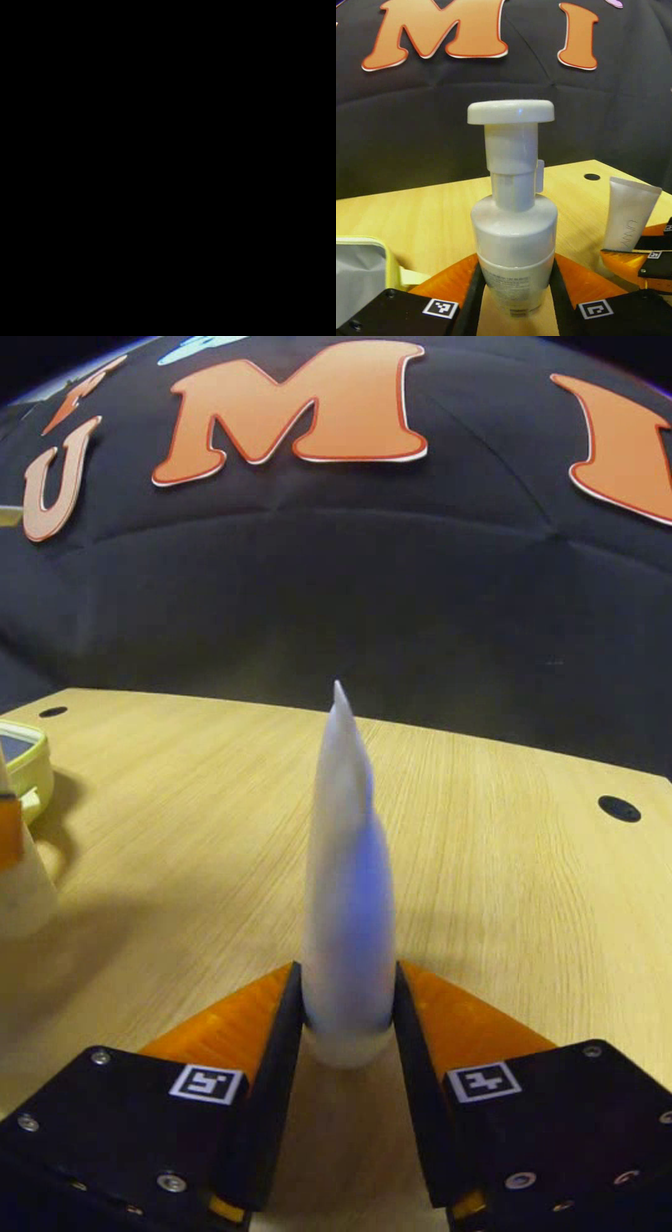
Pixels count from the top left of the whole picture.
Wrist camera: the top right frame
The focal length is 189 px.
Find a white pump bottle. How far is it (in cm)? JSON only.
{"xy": [512, 220], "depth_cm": 8.9}
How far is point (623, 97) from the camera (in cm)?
63.7
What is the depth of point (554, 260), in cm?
12.6
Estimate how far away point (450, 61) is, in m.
0.382
